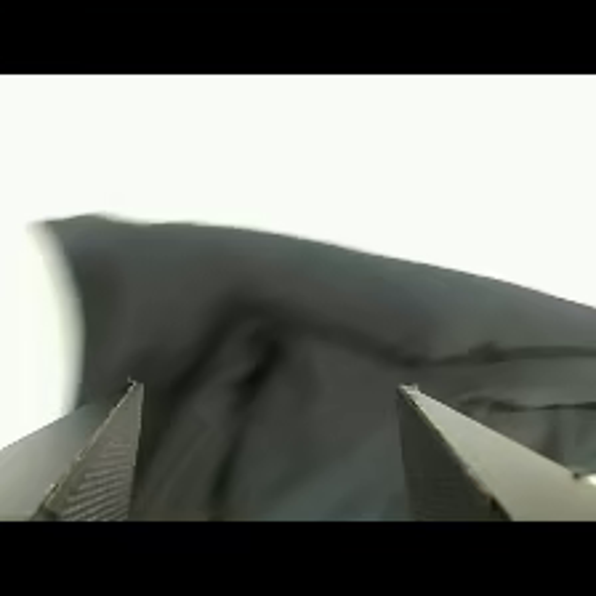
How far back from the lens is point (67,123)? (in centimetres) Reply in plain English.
Looking through the camera, point (67,123) is about 21.1 centimetres away.
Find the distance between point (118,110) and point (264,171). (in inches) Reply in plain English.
A string stretched from point (118,110) to point (264,171) would measure 2.7 inches.
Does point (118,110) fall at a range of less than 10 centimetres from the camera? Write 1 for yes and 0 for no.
0
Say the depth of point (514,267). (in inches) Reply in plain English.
Point (514,267) appears at a camera distance of 16.4 inches.
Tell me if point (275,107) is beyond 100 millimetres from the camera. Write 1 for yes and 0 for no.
1
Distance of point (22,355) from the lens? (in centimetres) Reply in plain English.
The distance between the lens and point (22,355) is 22.9 centimetres.
